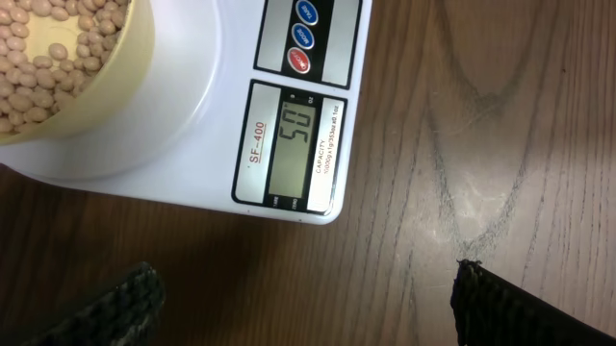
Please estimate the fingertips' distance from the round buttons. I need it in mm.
From the fingertips, the distance to the round buttons comes to 139mm.

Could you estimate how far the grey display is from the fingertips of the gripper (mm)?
The grey display sits 94mm from the gripper's fingertips.

